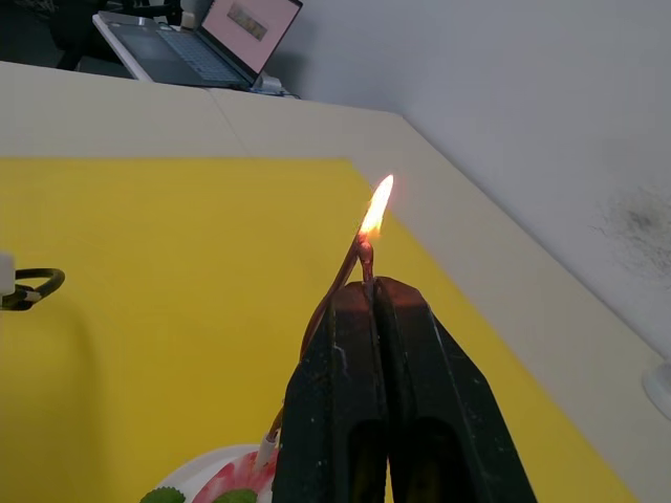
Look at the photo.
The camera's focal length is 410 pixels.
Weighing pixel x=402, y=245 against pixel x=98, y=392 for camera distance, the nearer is pixel x=98, y=392.
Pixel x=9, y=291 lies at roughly 19 centimetres from the camera.
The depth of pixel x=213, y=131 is 49 centimetres.
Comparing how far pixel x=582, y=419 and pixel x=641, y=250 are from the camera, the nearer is pixel x=582, y=419.
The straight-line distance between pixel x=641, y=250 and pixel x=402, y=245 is 34 centimetres.
